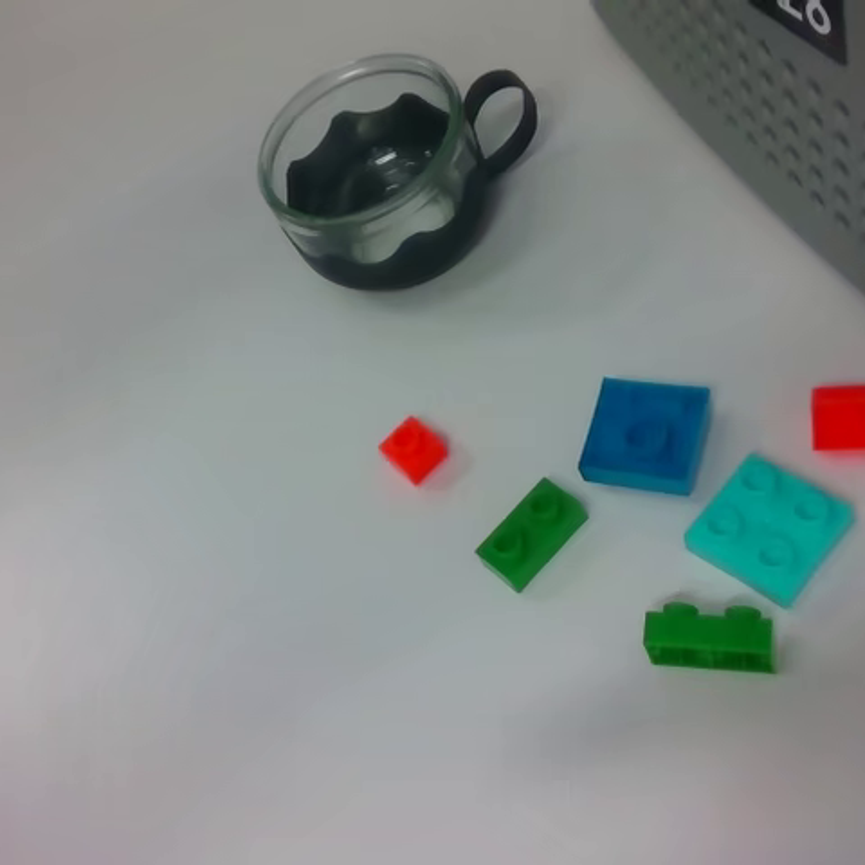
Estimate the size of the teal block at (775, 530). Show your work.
Physical size ≈ 3.1 cm
Edge pixels: (718, 495), (822, 559)
Apparent size = √((822 − 718)² + (559 − 495)²) = 122 px
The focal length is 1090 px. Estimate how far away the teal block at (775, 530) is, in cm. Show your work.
Depth = focal length × physical size ÷ apparent size = 1090 × 3.1 ÷ 122 = 27.7 cm
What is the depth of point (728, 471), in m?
0.315
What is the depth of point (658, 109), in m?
0.388
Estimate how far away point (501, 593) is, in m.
0.323
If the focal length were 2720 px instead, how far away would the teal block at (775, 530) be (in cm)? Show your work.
Depth = focal length × physical size ÷ apparent size = 2720 × 3.1 ÷ 122 = 69.1 cm
